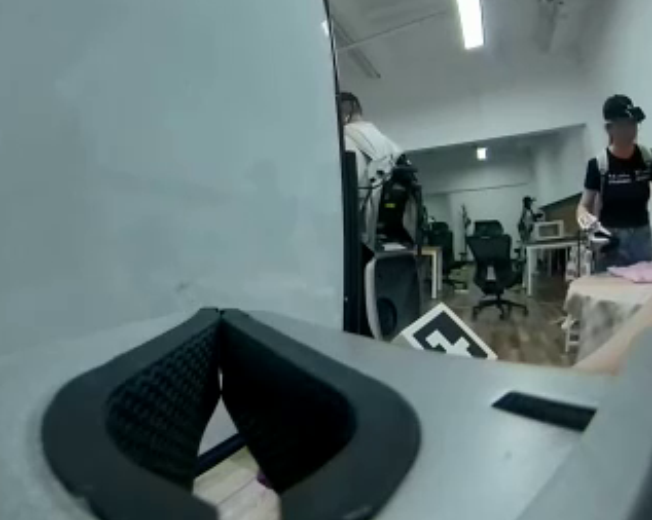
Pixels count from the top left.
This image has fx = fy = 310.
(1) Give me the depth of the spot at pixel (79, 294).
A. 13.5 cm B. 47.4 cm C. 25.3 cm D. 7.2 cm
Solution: A
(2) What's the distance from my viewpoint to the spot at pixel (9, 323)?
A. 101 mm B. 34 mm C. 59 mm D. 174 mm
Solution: A
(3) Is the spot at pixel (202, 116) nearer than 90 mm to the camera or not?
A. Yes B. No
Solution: B
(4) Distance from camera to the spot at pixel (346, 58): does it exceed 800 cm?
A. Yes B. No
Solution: B
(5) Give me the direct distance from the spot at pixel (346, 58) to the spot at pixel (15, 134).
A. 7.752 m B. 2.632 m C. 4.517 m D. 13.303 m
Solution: C
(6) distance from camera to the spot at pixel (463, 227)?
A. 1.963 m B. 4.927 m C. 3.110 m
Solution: B
